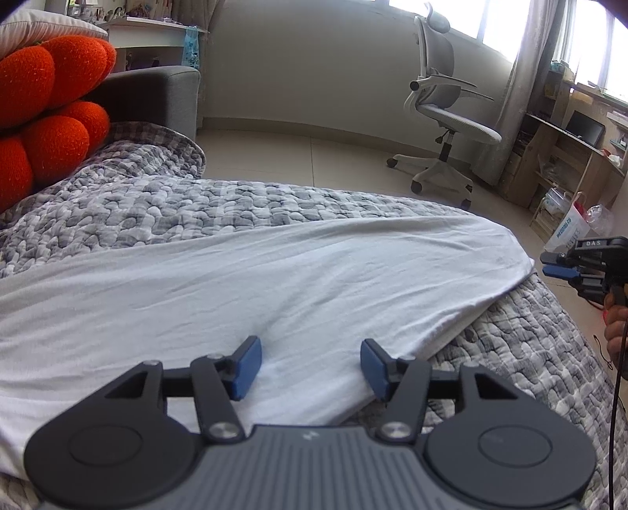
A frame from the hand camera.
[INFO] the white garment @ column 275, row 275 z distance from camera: 20.4 centimetres.
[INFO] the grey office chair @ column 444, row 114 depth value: 119.8 centimetres.
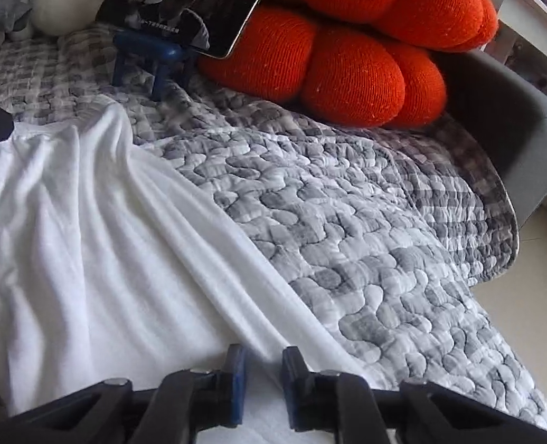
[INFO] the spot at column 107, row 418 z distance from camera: 6.4 centimetres.
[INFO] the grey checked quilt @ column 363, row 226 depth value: 25.0 centimetres.
